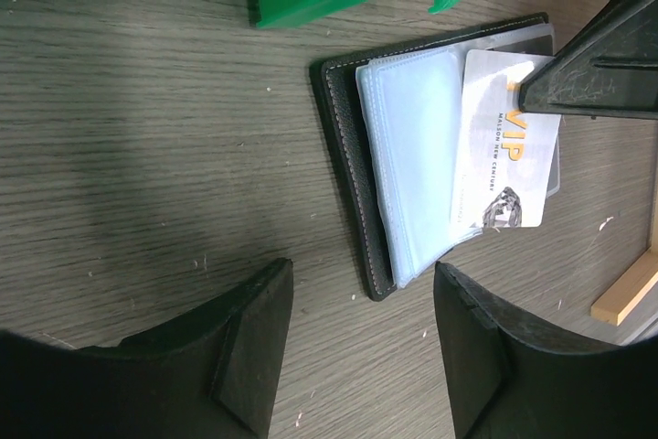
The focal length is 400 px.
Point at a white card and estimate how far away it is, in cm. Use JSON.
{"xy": [506, 136], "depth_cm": 19.6}
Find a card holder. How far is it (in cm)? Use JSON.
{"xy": [332, 72], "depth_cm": 14.4}
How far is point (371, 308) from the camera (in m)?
0.18
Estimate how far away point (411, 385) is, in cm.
21.4
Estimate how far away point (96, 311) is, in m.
0.12
